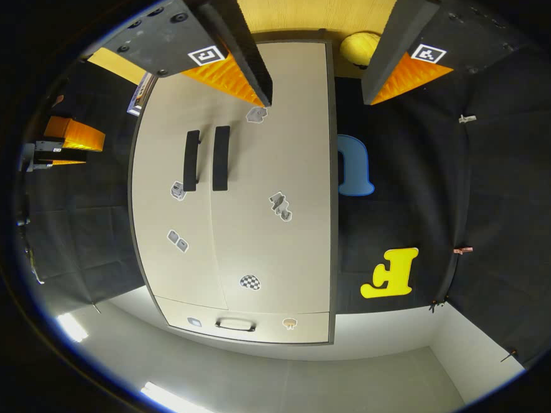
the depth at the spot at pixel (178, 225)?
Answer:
18.0 inches
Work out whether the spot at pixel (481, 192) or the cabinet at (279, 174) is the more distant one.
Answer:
the spot at pixel (481, 192)
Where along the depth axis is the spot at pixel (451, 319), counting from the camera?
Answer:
27.6 inches
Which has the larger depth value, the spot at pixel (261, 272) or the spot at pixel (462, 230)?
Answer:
the spot at pixel (462, 230)
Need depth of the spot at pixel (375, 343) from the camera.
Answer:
38.5 inches
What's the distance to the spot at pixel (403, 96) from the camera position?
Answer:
27.1 inches
